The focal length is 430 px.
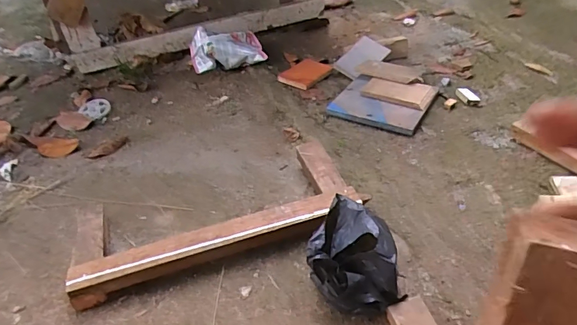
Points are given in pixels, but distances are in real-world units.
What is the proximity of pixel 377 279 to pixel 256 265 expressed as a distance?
0.25 m

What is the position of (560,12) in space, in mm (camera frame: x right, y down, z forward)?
(988, -543, 1566)

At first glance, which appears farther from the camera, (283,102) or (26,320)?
(283,102)

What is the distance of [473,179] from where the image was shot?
3.202 feet

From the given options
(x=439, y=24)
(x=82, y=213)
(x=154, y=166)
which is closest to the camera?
(x=82, y=213)

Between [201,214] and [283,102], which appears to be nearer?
[201,214]

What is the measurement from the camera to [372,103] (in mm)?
1191

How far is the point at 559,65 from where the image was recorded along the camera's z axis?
130.6 centimetres

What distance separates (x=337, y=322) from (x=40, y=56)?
5.376ft

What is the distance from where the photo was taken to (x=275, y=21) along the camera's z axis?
169.4 centimetres

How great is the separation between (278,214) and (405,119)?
0.47 m

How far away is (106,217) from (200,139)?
36.5 centimetres

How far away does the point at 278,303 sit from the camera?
0.79 m

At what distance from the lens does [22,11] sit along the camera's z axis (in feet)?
7.20

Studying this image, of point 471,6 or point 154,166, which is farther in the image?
point 471,6

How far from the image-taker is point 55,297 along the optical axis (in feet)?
2.75

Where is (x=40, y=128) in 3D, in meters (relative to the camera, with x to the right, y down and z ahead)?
(-0.760, -0.104, 1.319)

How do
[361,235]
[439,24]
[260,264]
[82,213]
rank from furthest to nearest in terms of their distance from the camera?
[439,24] > [82,213] > [260,264] > [361,235]

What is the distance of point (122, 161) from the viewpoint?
3.861 feet

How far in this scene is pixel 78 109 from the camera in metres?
1.38

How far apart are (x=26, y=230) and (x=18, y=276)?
140 mm

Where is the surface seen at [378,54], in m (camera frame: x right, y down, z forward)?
(0.292, -0.351, 1.406)

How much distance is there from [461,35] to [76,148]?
132.7cm
